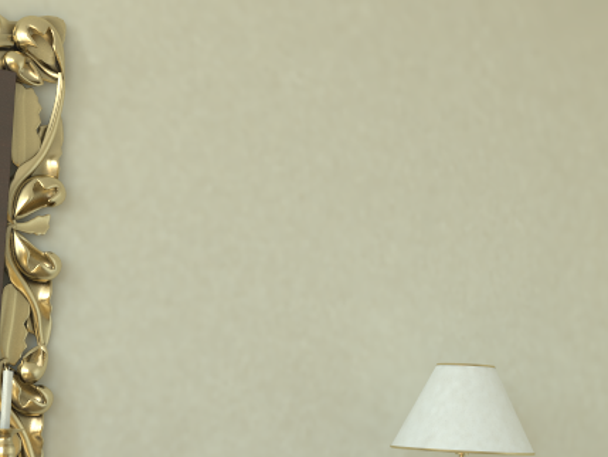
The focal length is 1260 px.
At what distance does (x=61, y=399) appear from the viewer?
3073 mm

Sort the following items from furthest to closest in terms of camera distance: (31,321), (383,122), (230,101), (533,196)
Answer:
(533,196) > (383,122) > (230,101) > (31,321)

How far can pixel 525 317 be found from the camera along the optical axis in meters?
3.82

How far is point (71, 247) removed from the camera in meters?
3.13

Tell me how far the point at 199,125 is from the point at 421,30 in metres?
0.79

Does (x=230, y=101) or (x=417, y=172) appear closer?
(x=230, y=101)

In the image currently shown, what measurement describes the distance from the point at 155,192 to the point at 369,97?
2.39ft

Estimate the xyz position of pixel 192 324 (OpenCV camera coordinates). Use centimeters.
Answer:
(-29, 25, 327)

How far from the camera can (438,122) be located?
373cm

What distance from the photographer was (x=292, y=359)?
11.2 feet

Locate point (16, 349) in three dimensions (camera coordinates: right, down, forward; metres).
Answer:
(-0.69, 0.29, 2.99)

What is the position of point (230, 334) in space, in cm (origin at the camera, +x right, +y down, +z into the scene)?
(-20, 28, 332)

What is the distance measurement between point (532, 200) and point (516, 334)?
0.42 meters

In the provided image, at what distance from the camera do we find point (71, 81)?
3176mm

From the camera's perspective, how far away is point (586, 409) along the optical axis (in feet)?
12.8

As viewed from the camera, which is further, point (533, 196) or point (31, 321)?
point (533, 196)

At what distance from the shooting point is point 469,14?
383cm

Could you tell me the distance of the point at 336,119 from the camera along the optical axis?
11.7ft

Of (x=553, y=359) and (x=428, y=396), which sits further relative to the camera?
(x=553, y=359)

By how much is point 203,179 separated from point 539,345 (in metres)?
1.21

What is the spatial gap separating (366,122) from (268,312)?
24.8 inches

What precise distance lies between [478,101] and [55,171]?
136 centimetres

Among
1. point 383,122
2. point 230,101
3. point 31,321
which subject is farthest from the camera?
point 383,122
